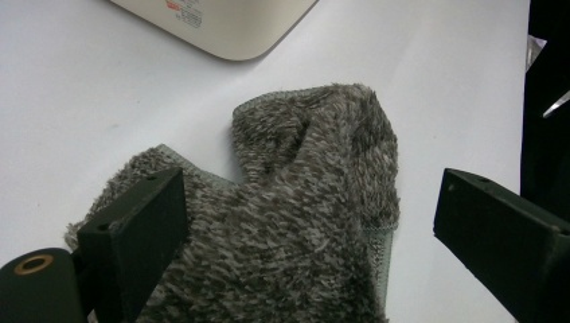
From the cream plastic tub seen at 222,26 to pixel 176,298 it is 0.154 m.
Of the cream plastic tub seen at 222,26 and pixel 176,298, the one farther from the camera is the cream plastic tub seen at 222,26.
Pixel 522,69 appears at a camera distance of 0.270 m.
